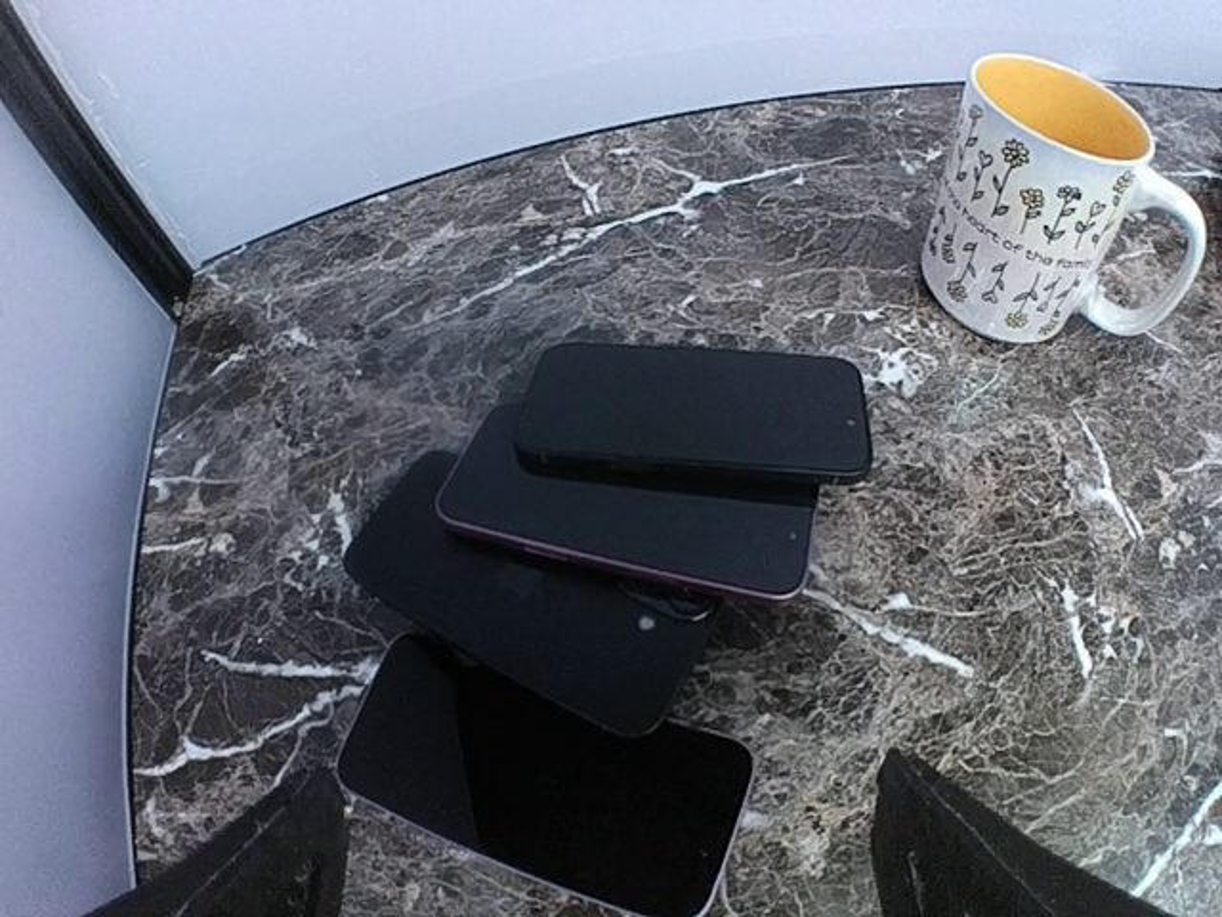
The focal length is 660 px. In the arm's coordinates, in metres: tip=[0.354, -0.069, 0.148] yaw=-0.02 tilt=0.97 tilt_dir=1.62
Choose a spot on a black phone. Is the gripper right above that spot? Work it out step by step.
Black phone: pixel (625, 822)
Going straight down, the gripper lands at: (651, 814)
Offset right in the picture: about -0.009 m
Offset up in the picture: about -0.003 m
Picture right, in the arm's axes = (cos(yaw), sin(yaw)) = (cos(-0.02), sin(-0.02)) = (1.000, -0.020)
Picture up, in the arm's axes = (-sin(yaw), cos(yaw)) = (0.020, 1.000)
Move = offset right * picture right + offset up * picture up = -0.009 * (1.000, -0.020) + (-0.003) * (0.020, 1.000) = (-0.009, -0.003) m
Goal = tip + move = (0.354, -0.069) + (-0.009, -0.003) = (0.345, -0.072) m
Length of the move = sqrt((-0.009)^2 + (-0.003)^2) = 0.009 m
Lined up (within 0.02 m)? 0.009 < 0.02, so yes
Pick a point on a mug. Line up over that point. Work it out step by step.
Mug: pixel (1045, 176)
Going straight down, the gripper lands at: (651, 814)
Offset right in the picture: about 0.172 m
Offset up in the picture: about 0.191 m
Picture right, in the arm's axes = (cos(yaw), sin(yaw)) = (cos(-0.02), sin(-0.02)) = (1.000, -0.020)
Picture up, in the arm's axes = (-sin(yaw), cos(yaw)) = (0.020, 1.000)
Move = offset right * picture right + offset up * picture up = 0.172 * (1.000, -0.020) + 0.191 * (0.020, 1.000) = (0.176, 0.188) m
Goal = tip + move = (0.354, -0.069) + (0.176, 0.188) = (0.530, 0.119) m
Length of the move = sqrt(0.176^2 + 0.188^2) = 0.258 m
Lined up before the move (within 0.02 m)? 0.258 >= 0.02, so no
